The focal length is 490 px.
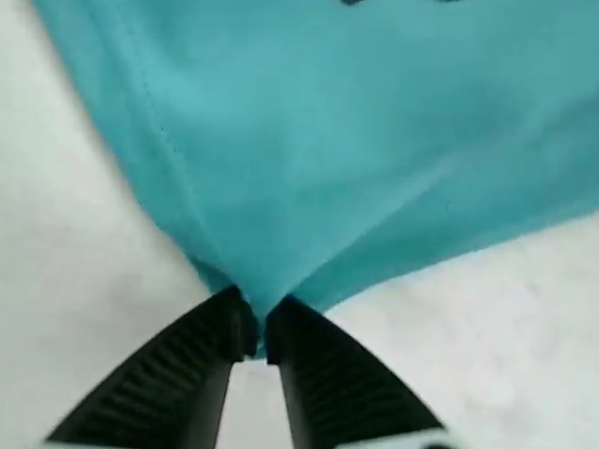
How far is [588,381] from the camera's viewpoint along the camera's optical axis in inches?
5.09

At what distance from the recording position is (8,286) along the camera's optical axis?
0.128 metres

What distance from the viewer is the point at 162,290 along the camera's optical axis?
0.414 feet

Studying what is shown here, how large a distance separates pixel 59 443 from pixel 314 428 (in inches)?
1.65

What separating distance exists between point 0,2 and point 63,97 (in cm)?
2.3

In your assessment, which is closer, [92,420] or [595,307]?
[92,420]

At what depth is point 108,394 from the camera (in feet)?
0.292

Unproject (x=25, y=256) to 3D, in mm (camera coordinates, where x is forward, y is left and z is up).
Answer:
(125, 71, -8)

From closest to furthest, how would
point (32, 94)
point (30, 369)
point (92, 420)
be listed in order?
point (92, 420) < point (32, 94) < point (30, 369)

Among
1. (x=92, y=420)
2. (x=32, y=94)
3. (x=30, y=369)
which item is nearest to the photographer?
(x=92, y=420)

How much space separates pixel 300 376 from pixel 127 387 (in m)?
0.033

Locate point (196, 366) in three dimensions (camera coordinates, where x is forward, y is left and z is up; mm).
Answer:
(99, 21, -29)

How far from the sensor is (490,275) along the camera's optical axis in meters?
0.126

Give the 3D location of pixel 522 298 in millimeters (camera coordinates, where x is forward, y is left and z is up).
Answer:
(126, -56, -19)

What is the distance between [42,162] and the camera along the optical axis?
11.7 cm

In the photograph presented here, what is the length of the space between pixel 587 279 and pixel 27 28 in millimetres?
142

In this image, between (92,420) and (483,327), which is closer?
(92,420)

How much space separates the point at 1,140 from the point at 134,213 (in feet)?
0.115

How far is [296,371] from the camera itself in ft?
0.330

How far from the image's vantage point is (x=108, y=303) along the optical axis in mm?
128

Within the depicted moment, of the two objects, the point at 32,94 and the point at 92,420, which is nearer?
the point at 92,420

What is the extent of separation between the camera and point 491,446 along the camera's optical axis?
141mm
